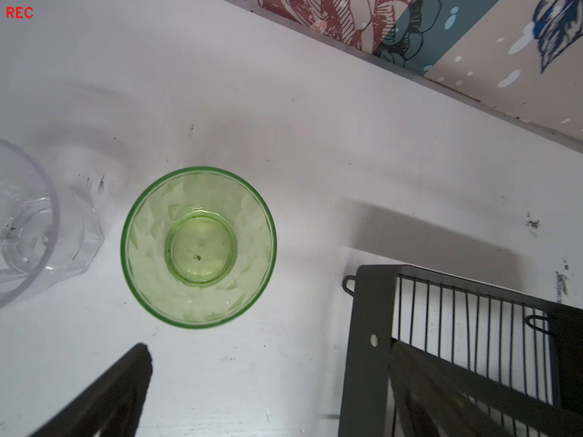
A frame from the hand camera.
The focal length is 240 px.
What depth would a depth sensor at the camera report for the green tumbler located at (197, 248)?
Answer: 21.4 cm
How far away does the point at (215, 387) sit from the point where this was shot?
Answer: 20.5 cm
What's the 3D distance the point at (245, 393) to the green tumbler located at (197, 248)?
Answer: 12.5 cm
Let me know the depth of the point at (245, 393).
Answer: 21.4 cm
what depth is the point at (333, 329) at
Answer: 25.1 cm
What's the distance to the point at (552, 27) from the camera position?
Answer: 31.4 cm
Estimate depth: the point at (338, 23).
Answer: 31.5 cm
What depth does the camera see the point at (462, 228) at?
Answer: 33.6 cm
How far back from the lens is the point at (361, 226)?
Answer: 28.1 cm
